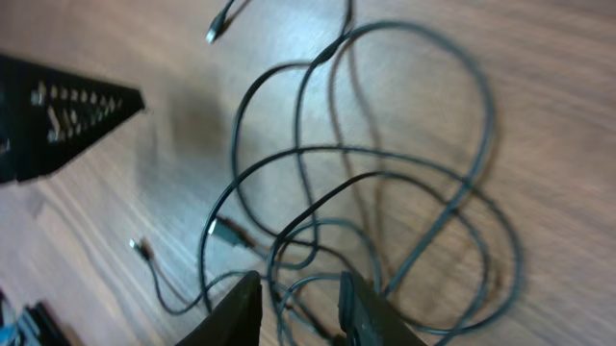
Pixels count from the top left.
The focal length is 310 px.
Distance of the spot at (464, 61) from the lens, in cm? A rough figure will do.
Approximately 20 cm

Say the depth of the spot at (301, 319). (in cm) A rough figure will do.
Approximately 24 cm

Work out how far the spot at (235, 294) is from the camera's viewpoint. (in cm) A rough figure will do.
Approximately 8 cm

Say whether the spot at (63, 288) is located less than 80 cm from the camera that shot this.
Yep

Need depth of the spot at (241, 234) from the camera. (in cm) A rough figure will do.
Approximately 27 cm

